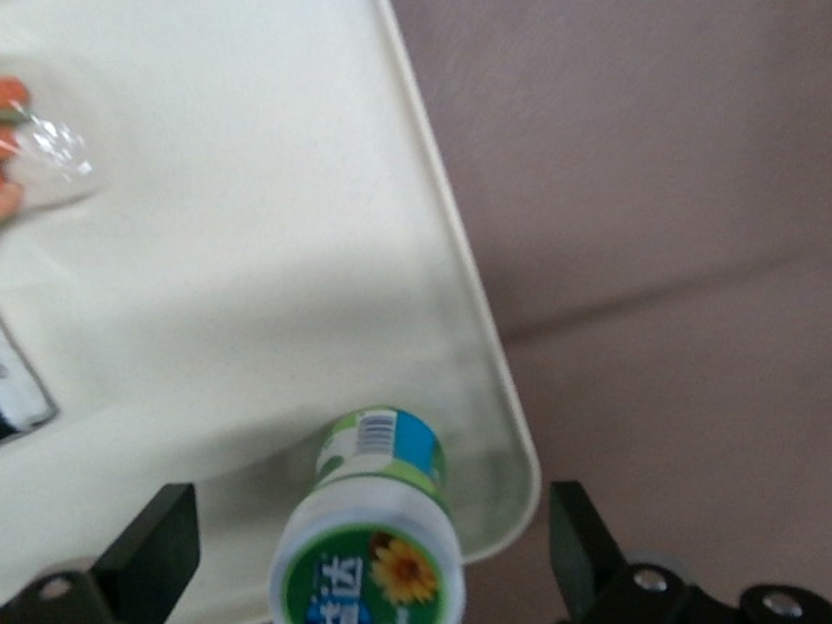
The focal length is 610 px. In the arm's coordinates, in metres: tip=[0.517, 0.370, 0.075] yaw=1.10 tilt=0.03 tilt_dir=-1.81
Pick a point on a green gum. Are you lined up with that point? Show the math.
Green gum: pixel (373, 551)
Going straight down, the gripper lands at: (398, 393)
Error right in the picture ≈ -0.002 m
Error up in the picture ≈ -0.018 m
Picture right, in the arm's axes = (cos(yaw), sin(yaw)) = (cos(1.10), sin(1.10)) = (0.454, 0.891)
Picture up, in the arm's axes = (-sin(yaw), cos(yaw)) = (-0.891, 0.454)
Move = error right × picture right + error up × picture up = -0.002 × (0.454, 0.891) + (-0.018) × (-0.891, 0.454) = (0.015, -0.010) m
New position = tip + move = (0.517, 0.370) + (0.015, -0.010) = (0.532, 0.360) m
Length of the move = √(0.015² + (-0.010)²) = 0.018 m
Lined up (within 0.02 m)? 0.018 < 0.02, so yes
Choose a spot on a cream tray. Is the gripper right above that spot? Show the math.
Cream tray: pixel (268, 136)
Going straight down, the gripper lands at: (398, 393)
Error right in the picture ≈ -0.044 m
Error up in the picture ≈ 0.095 m
Picture right, in the arm's axes = (cos(yaw), sin(yaw)) = (cos(1.10), sin(1.10)) = (0.454, 0.891)
Picture up, in the arm's axes = (-sin(yaw), cos(yaw)) = (-0.891, 0.454)
Move = error right × picture right + error up × picture up = -0.044 × (0.454, 0.891) + 0.095 × (-0.891, 0.454) = (-0.105, 0.004) m
New position = tip + move = (0.517, 0.370) + (-0.105, 0.004) = (0.412, 0.374) m
Length of the move = √((-0.105)² + 0.004²) = 0.105 m
Lined up (within 0.02 m)? 0.105 ≥ 0.02, so no
